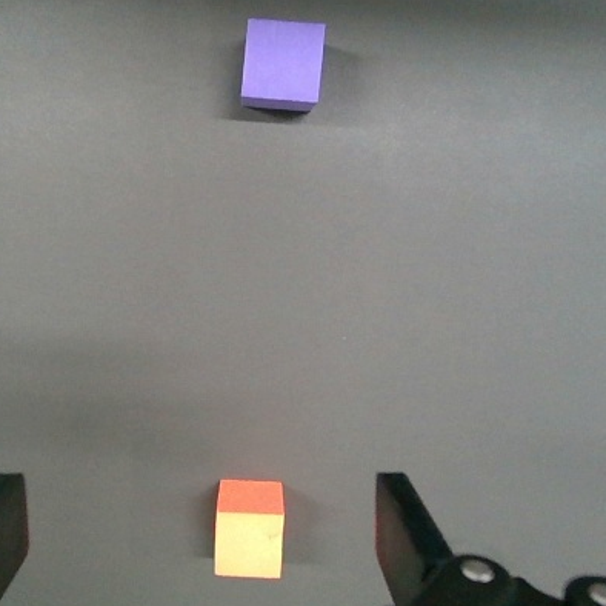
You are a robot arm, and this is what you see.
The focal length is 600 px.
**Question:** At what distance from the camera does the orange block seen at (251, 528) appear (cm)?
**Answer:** Around 52.7 cm.

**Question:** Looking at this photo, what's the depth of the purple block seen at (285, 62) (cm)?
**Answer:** Around 46.4 cm.

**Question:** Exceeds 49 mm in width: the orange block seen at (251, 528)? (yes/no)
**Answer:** yes

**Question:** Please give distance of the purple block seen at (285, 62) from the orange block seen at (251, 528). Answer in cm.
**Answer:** Close to 39.6 cm.

